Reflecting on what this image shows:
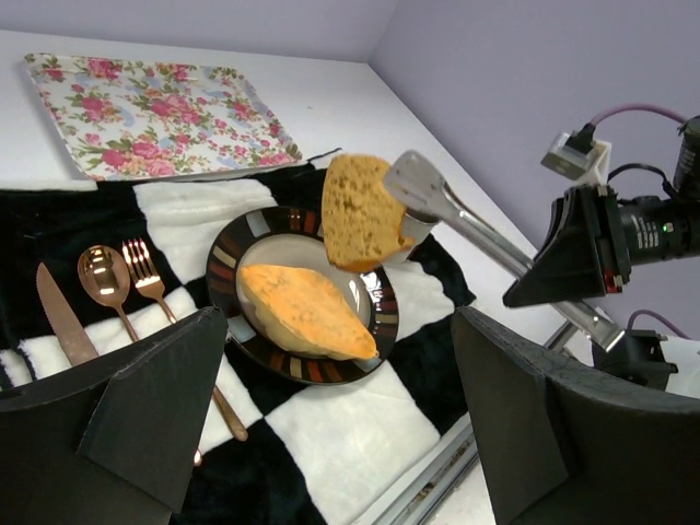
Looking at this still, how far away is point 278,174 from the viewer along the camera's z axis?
58.1 cm

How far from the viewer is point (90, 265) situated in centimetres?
36.2

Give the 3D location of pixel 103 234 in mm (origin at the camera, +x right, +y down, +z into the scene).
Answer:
(-235, -32, 399)

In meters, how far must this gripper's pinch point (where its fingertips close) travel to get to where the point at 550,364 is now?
0.076

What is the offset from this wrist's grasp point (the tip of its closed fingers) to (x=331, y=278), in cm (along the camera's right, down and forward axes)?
(-1.9, -0.5, 35.6)

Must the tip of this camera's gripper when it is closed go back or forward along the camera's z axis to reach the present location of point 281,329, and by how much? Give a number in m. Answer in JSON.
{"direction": "forward", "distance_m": 0.243}

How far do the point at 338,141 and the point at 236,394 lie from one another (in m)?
0.476

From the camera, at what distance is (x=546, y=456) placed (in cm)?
7.7

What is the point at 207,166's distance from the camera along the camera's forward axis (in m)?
0.537

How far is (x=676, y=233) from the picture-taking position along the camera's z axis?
36.3 cm

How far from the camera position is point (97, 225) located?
40.2cm

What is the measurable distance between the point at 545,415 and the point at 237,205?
45.7 centimetres

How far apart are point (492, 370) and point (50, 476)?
0.092 m

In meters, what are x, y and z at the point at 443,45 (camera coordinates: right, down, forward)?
(0.183, -0.453, 0.861)

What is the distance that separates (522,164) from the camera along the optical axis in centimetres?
82.2

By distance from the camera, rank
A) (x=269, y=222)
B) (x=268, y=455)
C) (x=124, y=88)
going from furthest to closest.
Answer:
(x=124, y=88)
(x=269, y=222)
(x=268, y=455)

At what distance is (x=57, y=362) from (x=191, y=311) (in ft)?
0.369

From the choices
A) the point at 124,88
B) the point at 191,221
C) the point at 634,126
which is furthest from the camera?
the point at 634,126

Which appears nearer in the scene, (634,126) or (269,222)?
(269,222)

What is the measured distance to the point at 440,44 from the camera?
866mm

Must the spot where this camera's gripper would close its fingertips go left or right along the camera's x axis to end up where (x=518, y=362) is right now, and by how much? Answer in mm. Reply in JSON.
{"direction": "right", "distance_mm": 41}

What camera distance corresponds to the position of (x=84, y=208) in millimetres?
405

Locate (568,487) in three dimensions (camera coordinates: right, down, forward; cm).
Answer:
(3.6, 3.7, 7.1)

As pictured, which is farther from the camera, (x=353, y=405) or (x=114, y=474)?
(x=353, y=405)

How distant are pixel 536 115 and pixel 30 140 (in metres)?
0.770

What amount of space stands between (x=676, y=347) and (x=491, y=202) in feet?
1.435
